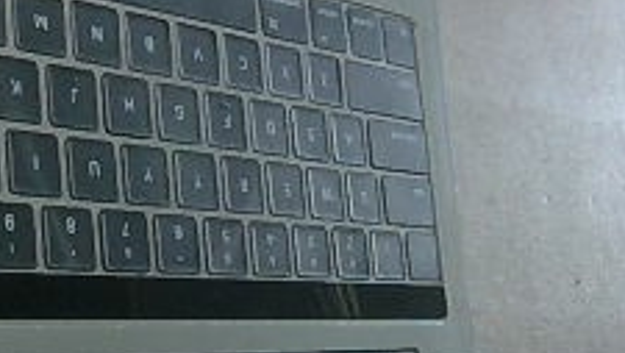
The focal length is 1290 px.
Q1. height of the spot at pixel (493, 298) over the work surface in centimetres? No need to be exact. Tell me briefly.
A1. Its height is 0 cm.

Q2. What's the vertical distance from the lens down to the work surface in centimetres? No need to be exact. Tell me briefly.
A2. It's 26 cm up.

